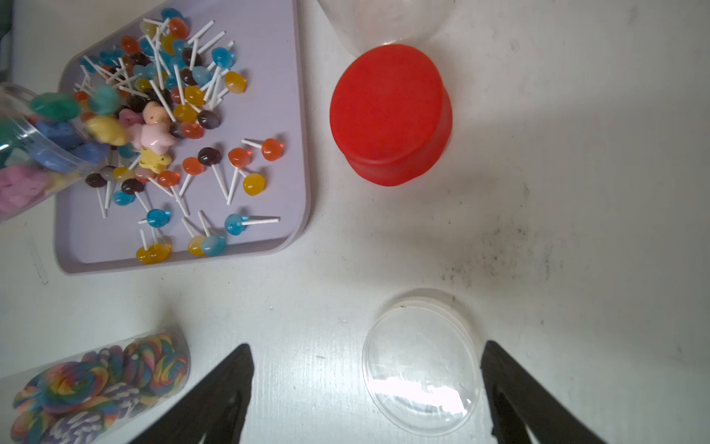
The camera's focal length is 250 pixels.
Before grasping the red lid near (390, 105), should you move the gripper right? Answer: Yep.
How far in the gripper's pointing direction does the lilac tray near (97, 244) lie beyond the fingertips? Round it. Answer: Approx. 14 cm.
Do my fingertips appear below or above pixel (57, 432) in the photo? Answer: Above.
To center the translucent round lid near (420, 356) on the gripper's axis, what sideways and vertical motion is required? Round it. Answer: Right by 3 cm / down by 5 cm.
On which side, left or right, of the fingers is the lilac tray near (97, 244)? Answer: Left.
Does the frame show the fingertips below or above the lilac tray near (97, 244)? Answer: Below.
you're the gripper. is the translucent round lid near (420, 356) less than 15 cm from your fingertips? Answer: Yep.
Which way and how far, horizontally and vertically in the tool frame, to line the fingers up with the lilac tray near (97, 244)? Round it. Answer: Left by 26 cm / down by 4 cm.
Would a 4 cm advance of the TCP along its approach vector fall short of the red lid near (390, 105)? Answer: Yep.
